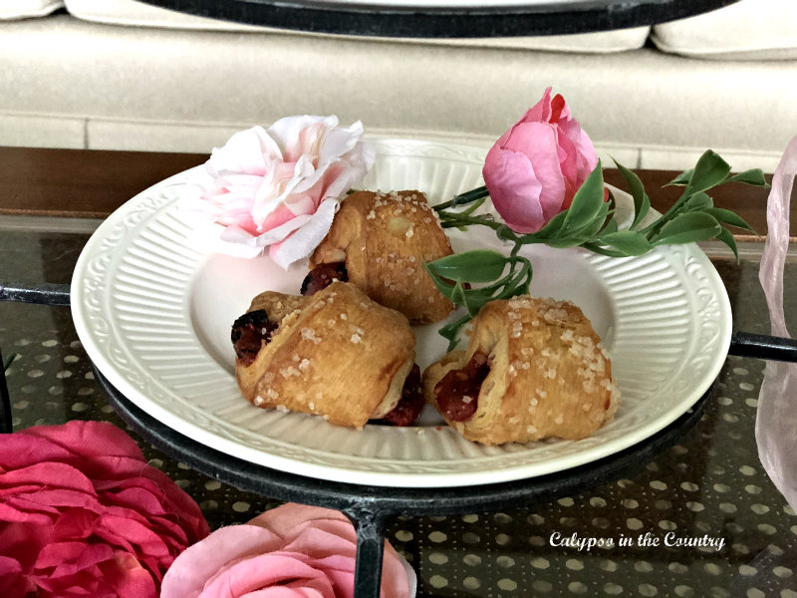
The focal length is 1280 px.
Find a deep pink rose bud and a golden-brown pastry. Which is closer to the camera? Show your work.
Deep pink rose bud: pixel (538, 165), depth ≈ 57.1 cm
Golden-brown pastry: pixel (526, 376), depth ≈ 47.4 cm
Compare the depths: 47.4 < 57.1
Closer: golden-brown pastry
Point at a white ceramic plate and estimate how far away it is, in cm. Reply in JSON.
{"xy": [201, 300], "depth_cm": 56.1}
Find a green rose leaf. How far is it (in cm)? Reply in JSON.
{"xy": [469, 266], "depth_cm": 50.2}
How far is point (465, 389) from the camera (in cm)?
48.4
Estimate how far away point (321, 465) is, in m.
0.44
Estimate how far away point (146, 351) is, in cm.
50.4
